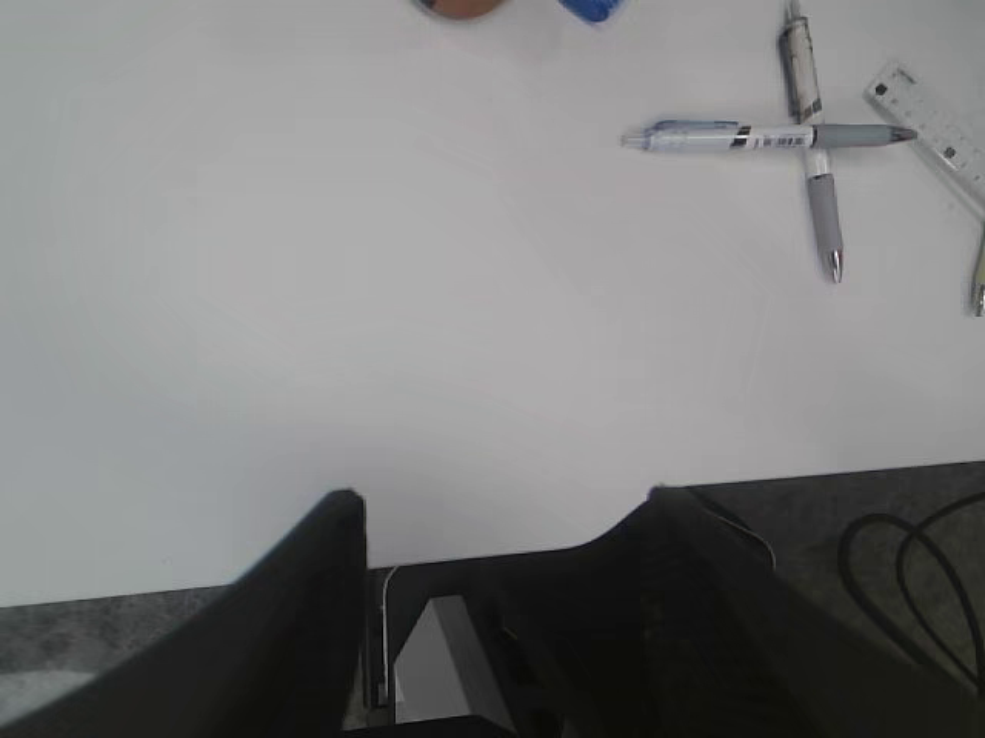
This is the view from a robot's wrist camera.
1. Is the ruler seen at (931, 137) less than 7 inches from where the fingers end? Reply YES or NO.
NO
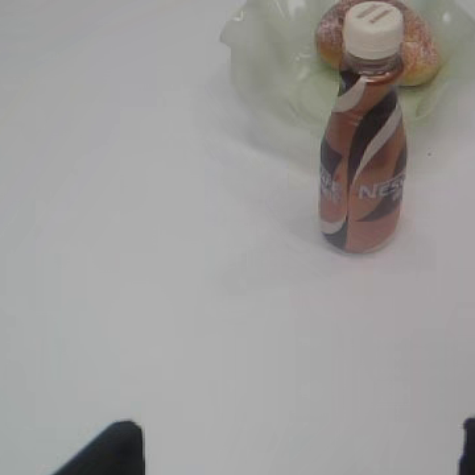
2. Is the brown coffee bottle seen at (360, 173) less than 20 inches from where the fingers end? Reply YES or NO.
YES
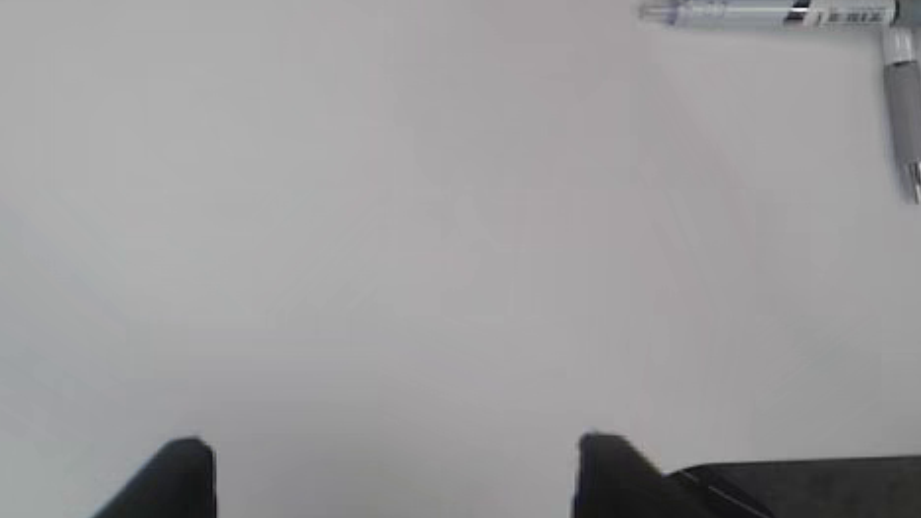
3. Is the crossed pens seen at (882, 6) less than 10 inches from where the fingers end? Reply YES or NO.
NO
